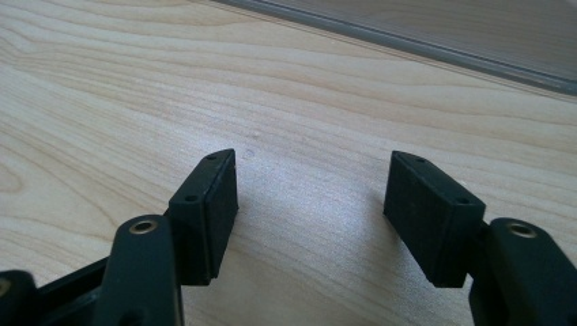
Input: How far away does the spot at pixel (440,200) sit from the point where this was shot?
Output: 0.068 m or so.
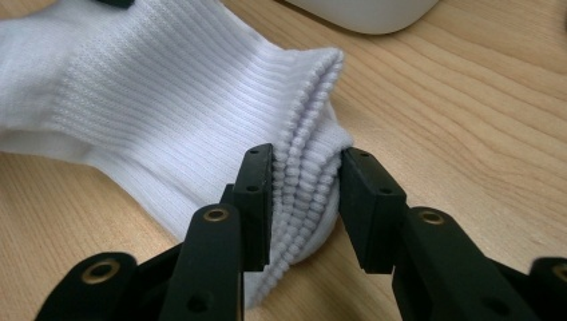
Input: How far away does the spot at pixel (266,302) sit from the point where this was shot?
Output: 0.105 m or so.
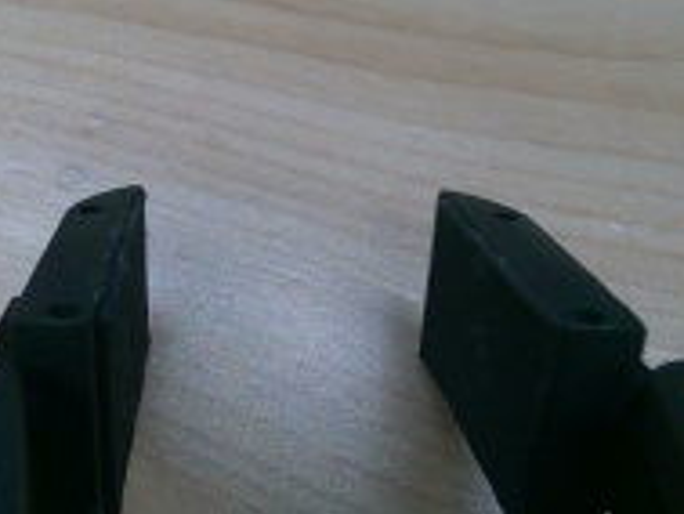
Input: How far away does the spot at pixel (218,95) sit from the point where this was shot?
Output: 0.135 m or so.
